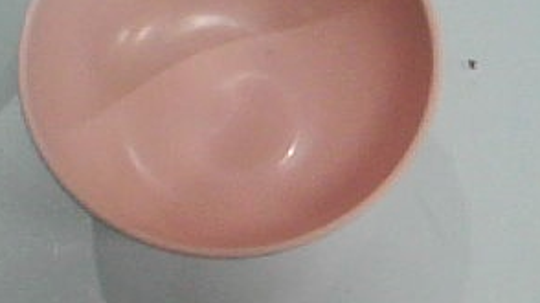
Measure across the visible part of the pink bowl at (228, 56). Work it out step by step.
Physical size: about 13.0 cm
Opposite edges: (21, 66), (434, 66)
Size in the image = 434 - 21 = 413 px
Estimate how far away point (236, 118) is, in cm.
33.3
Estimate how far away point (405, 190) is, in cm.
33.4
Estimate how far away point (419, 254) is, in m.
0.326
